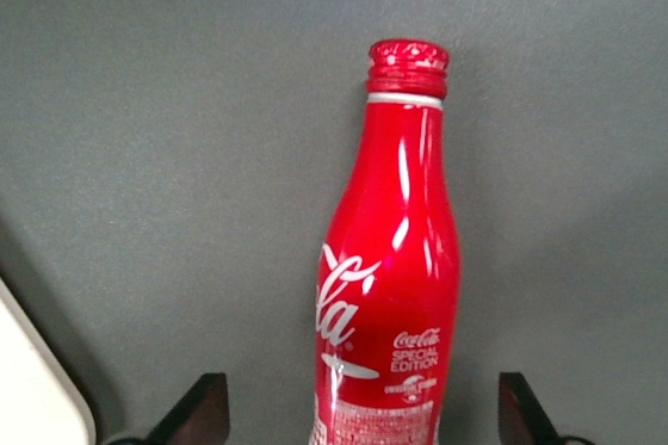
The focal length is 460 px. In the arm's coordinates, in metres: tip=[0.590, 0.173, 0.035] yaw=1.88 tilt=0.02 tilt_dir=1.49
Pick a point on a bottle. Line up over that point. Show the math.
Bottle: pixel (390, 264)
Spot straight below the gripper: (358, 381)
Gap right in the image: about 0.011 m
Gap up in the image: about 0.042 m
Image right, in the arm's axes = (cos(yaw), sin(yaw)) = (cos(1.88), sin(1.88)) = (-0.304, 0.953)
Image up, in the arm's axes = (-sin(yaw), cos(yaw)) = (-0.953, -0.304)
Move = gap right * image right + gap up * image up = 0.011 * (-0.304, 0.953) + 0.042 * (-0.953, -0.304) = (-0.043, -0.002) m
Target = tip + move = (0.590, 0.173) + (-0.043, -0.002) = (0.547, 0.171) m
Length of the move = sqrt((-0.043)^2 + (-0.002)^2) = 0.043 m
Lined up to begin with (within 0.02 m)? 0.043 >= 0.02, so no
